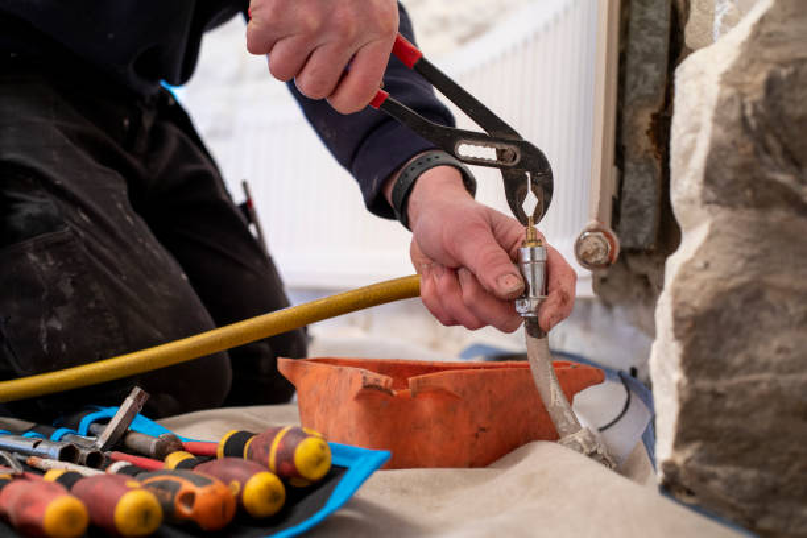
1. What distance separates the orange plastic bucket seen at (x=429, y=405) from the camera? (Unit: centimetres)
~99.3cm.
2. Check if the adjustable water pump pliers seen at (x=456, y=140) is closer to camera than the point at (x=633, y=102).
Yes.
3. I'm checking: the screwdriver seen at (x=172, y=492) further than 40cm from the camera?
Yes.
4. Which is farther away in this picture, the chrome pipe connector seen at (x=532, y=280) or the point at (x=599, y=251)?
The point at (x=599, y=251).
